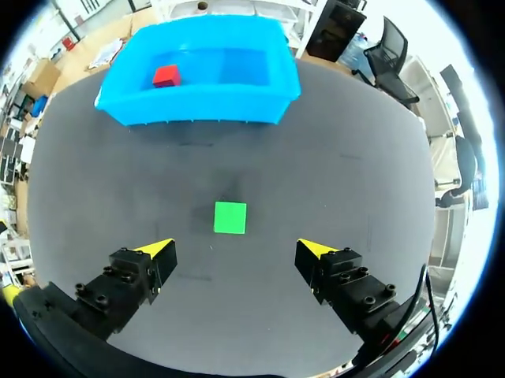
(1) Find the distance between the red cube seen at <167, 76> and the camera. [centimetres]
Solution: 16.4 centimetres.
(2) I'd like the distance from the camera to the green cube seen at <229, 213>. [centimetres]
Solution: 15.0 centimetres.
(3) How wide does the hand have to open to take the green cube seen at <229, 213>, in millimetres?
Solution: 28 millimetres.
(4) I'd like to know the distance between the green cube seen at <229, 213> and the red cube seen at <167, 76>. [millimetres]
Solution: 184 millimetres.
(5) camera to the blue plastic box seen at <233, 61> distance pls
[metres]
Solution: 0.204 metres.
